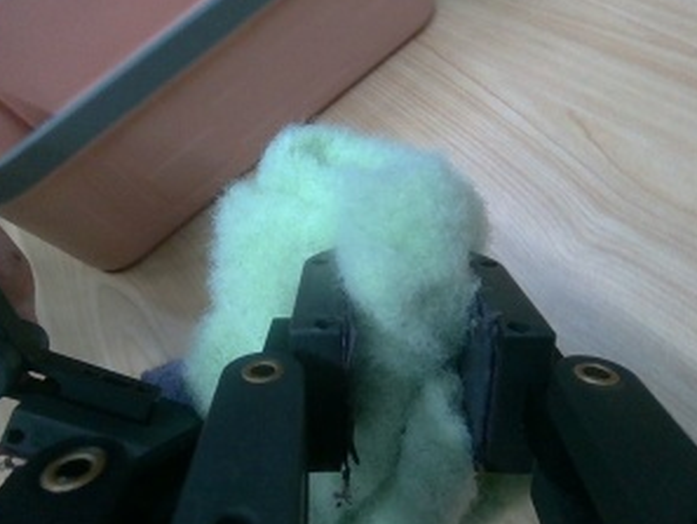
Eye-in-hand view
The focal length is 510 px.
Would you say the surface at <38, 414> sits under 12 centimeters away from the camera?

yes

Would you say the surface at <503, 254> sits under 10 centimeters away from the camera?

no

Would you say the surface at <583, 243> sits under 30 centimeters away from the camera?

yes

Would you say the surface at <594, 200> sits under 50 centimeters away from the camera?

yes

Would you say the surface at <214, 97> sits under 13 centimeters away from the camera?

no

Would you say the surface at <674, 273> sits under 50 centimeters away from the camera?

yes

Quick one: depth of the surface at <360, 27>? In centimeters, please.

Maybe 25.9 centimeters.

